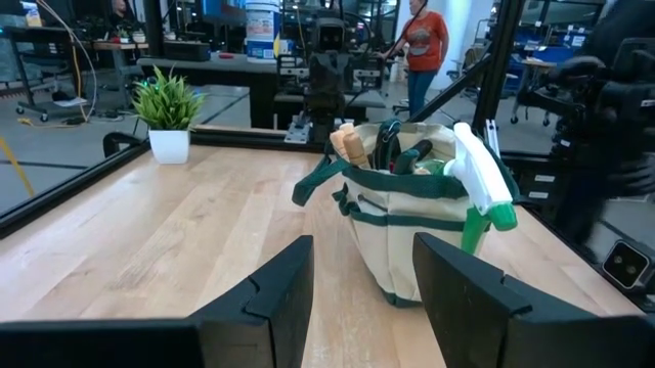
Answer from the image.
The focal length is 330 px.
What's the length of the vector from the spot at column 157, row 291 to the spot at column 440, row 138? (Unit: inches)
Taking depth into account, the spot at column 157, row 291 and the spot at column 440, row 138 are 12.7 inches apart.
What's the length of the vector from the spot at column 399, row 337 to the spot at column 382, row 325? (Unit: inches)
Taking depth into account, the spot at column 399, row 337 and the spot at column 382, row 325 are 0.8 inches apart.
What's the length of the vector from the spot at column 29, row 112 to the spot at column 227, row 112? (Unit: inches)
Taking depth into account, the spot at column 29, row 112 and the spot at column 227, row 112 are 92.8 inches apart.
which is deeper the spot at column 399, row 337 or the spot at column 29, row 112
Between the spot at column 399, row 337 and the spot at column 29, row 112, the greater distance from the camera belongs to the spot at column 29, row 112.
